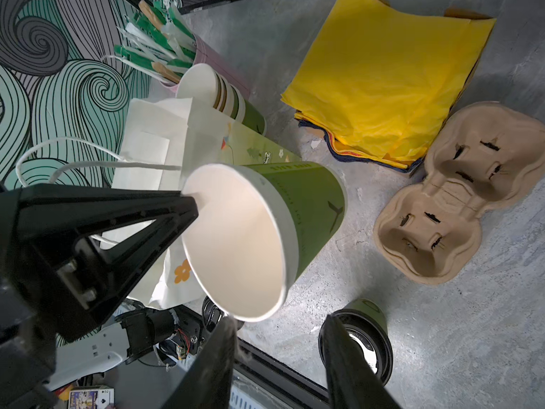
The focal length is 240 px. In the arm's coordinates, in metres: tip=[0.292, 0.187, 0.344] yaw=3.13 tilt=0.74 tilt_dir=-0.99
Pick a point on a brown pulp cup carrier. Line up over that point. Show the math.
Brown pulp cup carrier: pixel (492, 151)
Spot straight below the gripper: (275, 330)
Gap right in the image ~ 0.158 m
Gap up in the image ~ 0.129 m
Image right, in the arm's axes = (cos(yaw), sin(yaw)) = (cos(3.13), sin(3.13)) = (-1.000, 0.012)
Image up, in the arm's axes = (-sin(yaw), cos(yaw)) = (-0.012, -1.000)
Move = gap right * image right + gap up * image up = 0.158 * (-1.000, 0.012) + 0.129 * (-0.012, -1.000) = (-0.160, -0.127) m
New position = tip + move = (0.292, 0.187) + (-0.160, -0.127) = (0.132, 0.060) m
Distance to move = sqrt((-0.160)**2 + (-0.127)**2) = 0.204 m
Lined up before moving (within 0.02 m)? 0.204 >= 0.02, so no
